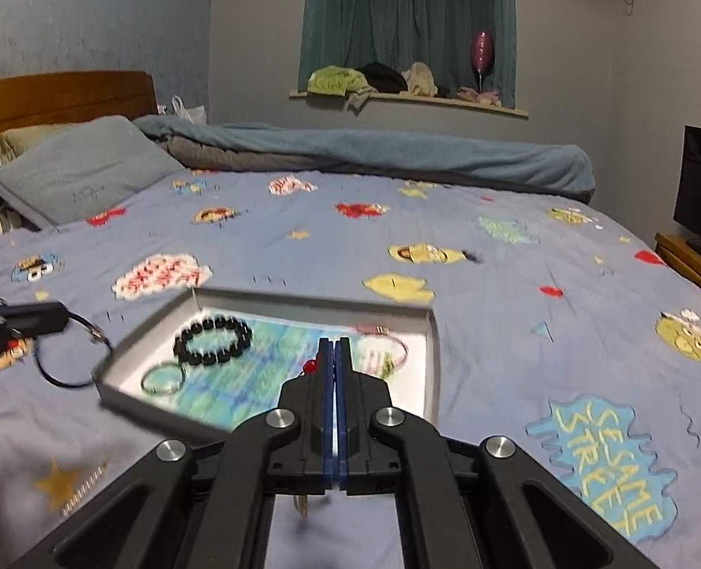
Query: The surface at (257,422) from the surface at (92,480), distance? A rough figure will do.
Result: 24 centimetres
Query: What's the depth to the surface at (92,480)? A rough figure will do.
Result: 18 centimetres
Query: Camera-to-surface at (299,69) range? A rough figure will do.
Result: 202 centimetres
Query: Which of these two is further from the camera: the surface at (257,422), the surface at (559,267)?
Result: the surface at (559,267)
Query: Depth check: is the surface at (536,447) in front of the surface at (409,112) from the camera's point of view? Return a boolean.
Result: true
